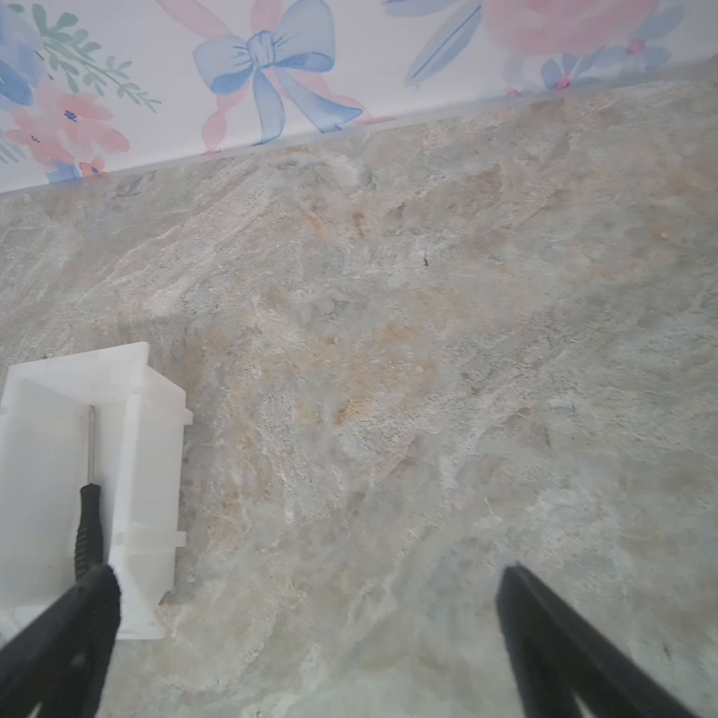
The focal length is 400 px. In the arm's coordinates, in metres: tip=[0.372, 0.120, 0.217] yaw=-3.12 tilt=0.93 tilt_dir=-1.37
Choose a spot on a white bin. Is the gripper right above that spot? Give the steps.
White bin: at (14, 574)
Spot straight below the gripper: (393, 575)
Error right in the image ~ -0.263 m
Error up in the image ~ -0.003 m
Image right, in the arm's axes = (cos(yaw), sin(yaw)) = (cos(-3.12), sin(-3.12)) = (-1.000, -0.022)
Image up, in the arm's axes = (-sin(yaw), cos(yaw)) = (0.022, -1.000)
Move = error right * image right + error up * image up = -0.263 * (-1.000, -0.022) + (-0.003) * (0.022, -1.000) = (0.263, 0.009) m
Goal = tip + move = (0.372, 0.120) + (0.263, 0.009) = (0.635, 0.129) m
Length of the move = sqrt(0.263**2 + 0.009**2) = 0.263 m
Lined up (within 0.02 m)? 0.263 >= 0.02, so no
